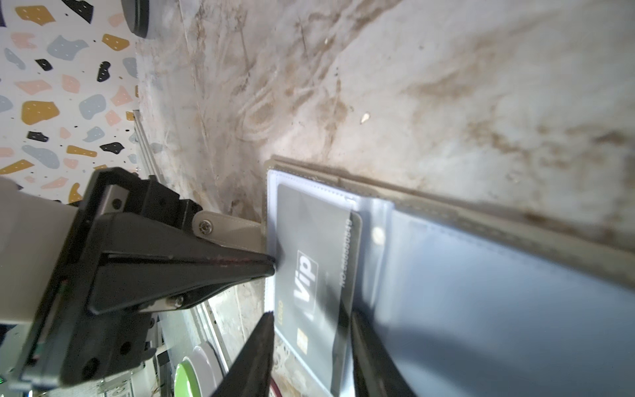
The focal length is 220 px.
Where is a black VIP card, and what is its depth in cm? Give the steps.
Location: (318, 229)
Endpoints: (313, 373), (320, 199)
Apparent size = √((320 - 313)² + (373 - 199)²) = 174 px
Real size ≈ 8.3 cm
Distance from the camera = focal length · real size / apparent size = 220 · 8.3 / 174 = 10.5 cm
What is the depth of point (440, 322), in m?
0.070
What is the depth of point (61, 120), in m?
0.467
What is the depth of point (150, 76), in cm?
34.6
